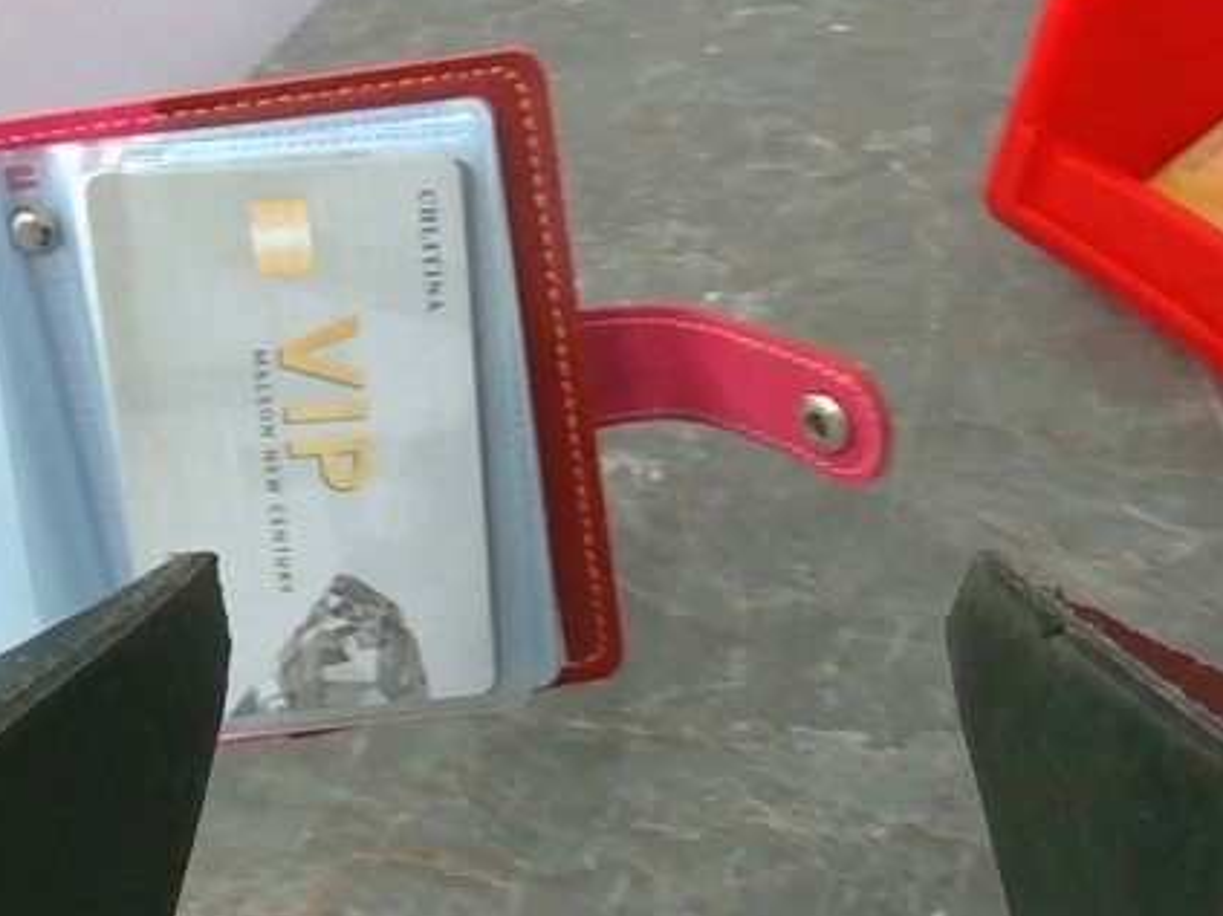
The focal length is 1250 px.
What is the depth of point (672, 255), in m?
0.463
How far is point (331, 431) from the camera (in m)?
0.191
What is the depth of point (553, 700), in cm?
36.1
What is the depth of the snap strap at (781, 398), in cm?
20.0
